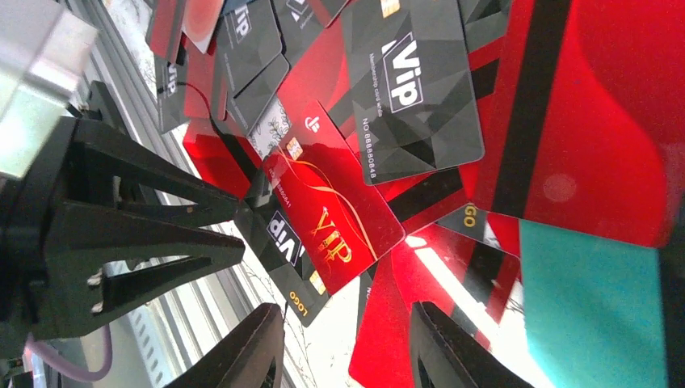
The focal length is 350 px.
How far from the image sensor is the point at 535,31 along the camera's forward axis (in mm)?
114

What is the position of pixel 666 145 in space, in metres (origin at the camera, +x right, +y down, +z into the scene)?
(0.089, -0.014, 0.095)

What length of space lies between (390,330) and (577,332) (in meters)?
0.071

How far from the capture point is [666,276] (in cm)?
9.6

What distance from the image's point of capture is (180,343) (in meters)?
0.262

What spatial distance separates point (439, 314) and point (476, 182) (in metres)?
0.062

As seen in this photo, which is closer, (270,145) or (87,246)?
(87,246)

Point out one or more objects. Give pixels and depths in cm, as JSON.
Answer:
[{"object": "teal card", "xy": [590, 311], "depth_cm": 10.7}]

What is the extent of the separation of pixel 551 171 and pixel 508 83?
0.033m

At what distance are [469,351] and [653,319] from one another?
74mm

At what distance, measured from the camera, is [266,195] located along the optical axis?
202 mm

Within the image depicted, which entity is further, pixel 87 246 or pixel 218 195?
pixel 218 195

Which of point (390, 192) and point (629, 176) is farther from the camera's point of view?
point (390, 192)

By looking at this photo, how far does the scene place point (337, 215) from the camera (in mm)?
169

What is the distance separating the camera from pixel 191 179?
0.175 metres

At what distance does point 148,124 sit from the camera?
0.302 metres

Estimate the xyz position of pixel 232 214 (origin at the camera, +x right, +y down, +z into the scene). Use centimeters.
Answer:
(-6.4, 1.0, 19.7)

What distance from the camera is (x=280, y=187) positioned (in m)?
0.195
